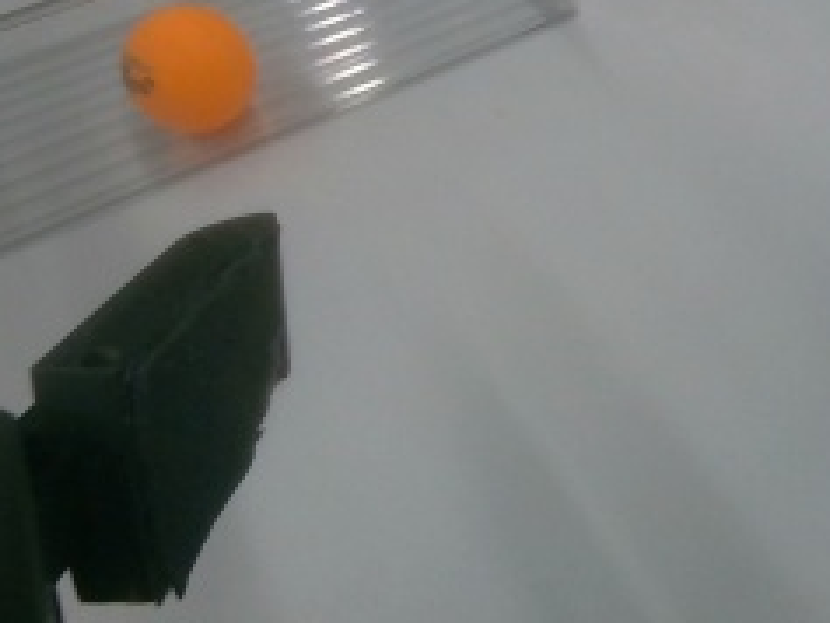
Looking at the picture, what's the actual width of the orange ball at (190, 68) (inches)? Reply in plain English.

The true width of the orange ball at (190, 68) is 1.5 inches.

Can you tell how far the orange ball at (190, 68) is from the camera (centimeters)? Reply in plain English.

From where the picture was taken, the orange ball at (190, 68) is about 23.1 centimeters away.

